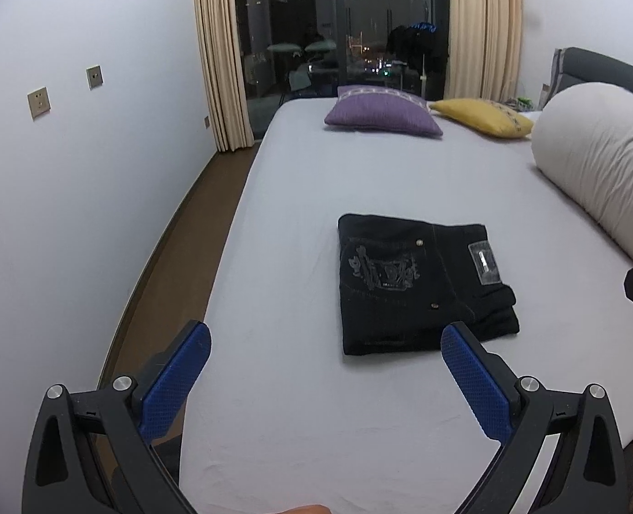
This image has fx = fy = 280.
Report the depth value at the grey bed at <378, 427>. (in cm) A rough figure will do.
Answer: 23 cm.
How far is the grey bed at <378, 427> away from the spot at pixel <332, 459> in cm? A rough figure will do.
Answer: 5 cm.
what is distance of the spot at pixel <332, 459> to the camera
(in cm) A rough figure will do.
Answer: 21 cm.
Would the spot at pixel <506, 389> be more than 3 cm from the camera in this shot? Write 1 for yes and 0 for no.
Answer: 1
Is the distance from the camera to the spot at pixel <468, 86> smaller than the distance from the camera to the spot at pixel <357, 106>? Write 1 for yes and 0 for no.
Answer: 0
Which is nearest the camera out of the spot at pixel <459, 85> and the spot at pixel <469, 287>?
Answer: The spot at pixel <469, 287>.
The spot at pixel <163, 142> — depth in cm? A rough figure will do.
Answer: 131 cm.
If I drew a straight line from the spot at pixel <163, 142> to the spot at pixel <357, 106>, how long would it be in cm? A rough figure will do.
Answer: 111 cm.
